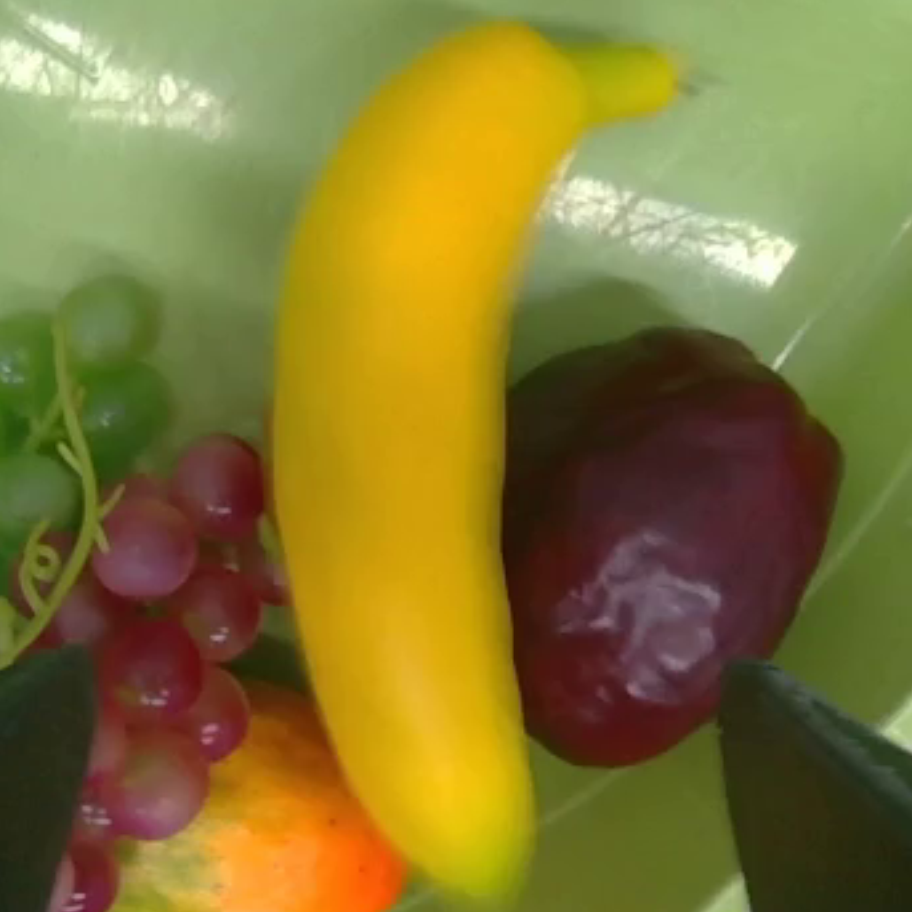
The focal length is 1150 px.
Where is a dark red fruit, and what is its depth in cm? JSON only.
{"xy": [660, 533], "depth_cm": 20.0}
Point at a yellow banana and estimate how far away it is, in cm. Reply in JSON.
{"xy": [408, 450], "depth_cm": 18.7}
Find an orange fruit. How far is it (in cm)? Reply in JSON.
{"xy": [248, 862], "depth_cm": 22.6}
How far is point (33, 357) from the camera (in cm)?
22.3
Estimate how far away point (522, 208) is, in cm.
19.5
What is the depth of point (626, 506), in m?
0.200
